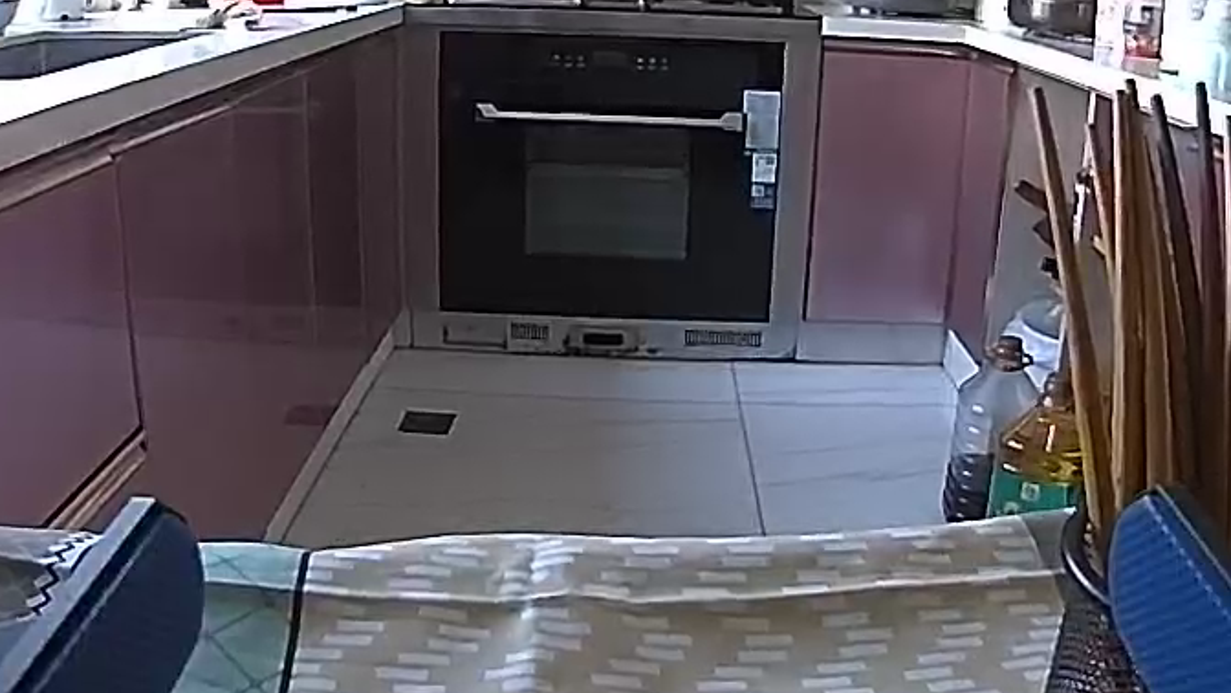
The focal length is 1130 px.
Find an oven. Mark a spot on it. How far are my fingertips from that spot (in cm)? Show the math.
Where the fingertips would meet: pixel (653, 475), depth ≈ 13.1 cm
Oven: pixel (603, 173), depth ≈ 243.8 cm
Forward = object depth − fingertip depth = 243.8 − 13.1 = 230.7 cm
Right of the fingertips ≈ -11.1 cm
Down from the fingertips ≈ -5.1 cm
Total distance = √(forward² + right² + down²) = √(230.7² + (-11.1)² + (-5.1)²) = 231.0 cm
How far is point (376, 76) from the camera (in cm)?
224.9
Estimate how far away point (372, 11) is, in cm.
212.8
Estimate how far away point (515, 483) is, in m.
1.93
